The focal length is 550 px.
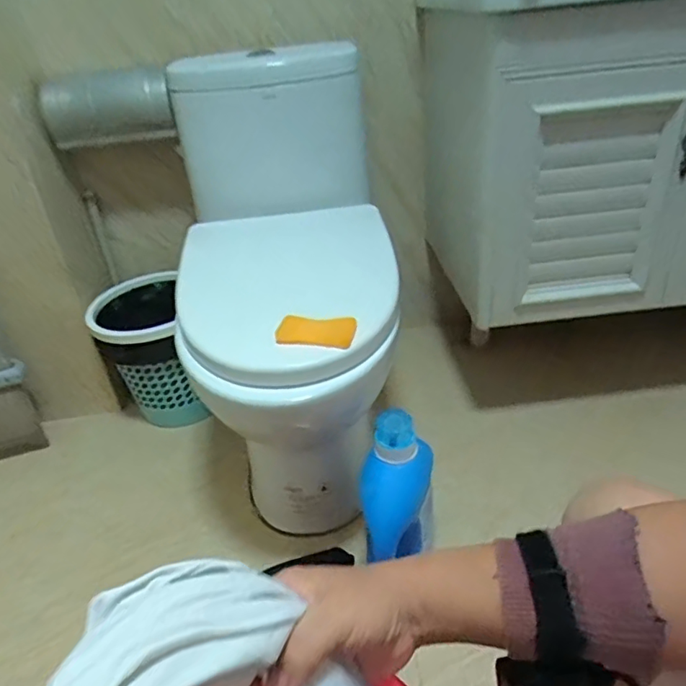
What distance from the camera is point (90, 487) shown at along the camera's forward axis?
110.9cm

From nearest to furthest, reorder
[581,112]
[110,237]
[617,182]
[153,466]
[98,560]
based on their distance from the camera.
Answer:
[581,112]
[617,182]
[98,560]
[153,466]
[110,237]

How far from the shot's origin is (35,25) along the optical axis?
100.4 centimetres

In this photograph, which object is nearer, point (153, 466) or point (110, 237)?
point (153, 466)

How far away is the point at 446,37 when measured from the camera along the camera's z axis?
2.739 ft

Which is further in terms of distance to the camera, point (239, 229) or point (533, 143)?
point (239, 229)

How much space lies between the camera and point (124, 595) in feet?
1.04

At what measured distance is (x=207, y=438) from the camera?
1156mm

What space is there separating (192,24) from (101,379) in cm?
74.6

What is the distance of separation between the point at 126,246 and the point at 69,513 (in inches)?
23.12

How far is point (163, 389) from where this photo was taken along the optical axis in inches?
44.94

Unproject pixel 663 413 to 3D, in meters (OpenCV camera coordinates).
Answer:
(0.690, 0.151, 1.191)

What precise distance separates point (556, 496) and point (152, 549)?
2.733 feet

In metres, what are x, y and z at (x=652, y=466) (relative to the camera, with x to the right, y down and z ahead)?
(0.664, 0.265, 1.187)

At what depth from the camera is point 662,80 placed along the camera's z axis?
77.6 centimetres

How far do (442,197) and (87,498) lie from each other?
3.105 ft

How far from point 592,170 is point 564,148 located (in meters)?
0.07

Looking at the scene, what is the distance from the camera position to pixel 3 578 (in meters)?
0.95

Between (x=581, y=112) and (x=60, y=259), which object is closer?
(x=581, y=112)

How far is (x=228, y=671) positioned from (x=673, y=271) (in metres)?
0.95

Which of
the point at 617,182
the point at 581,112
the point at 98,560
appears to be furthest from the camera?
the point at 98,560

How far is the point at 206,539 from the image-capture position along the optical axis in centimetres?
100.4

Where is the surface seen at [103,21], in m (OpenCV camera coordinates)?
(-0.445, -0.596, 1.027)
